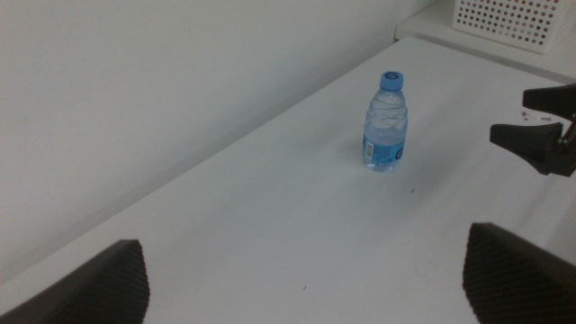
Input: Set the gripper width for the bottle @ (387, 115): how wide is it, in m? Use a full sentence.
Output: Measured across, the bottle @ (387, 115) comes to 0.062 m.
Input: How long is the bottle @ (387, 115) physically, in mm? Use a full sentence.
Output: The longest measurement of the bottle @ (387, 115) is around 155 mm.
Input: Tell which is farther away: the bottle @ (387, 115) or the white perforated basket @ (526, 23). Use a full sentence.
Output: Between the bottle @ (387, 115) and the white perforated basket @ (526, 23), the greater distance from the camera belongs to the white perforated basket.
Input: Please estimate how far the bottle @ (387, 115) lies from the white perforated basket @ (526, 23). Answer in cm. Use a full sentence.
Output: The Euclidean distance from the bottle @ (387, 115) to the white perforated basket @ (526, 23) measures 47.3 cm.
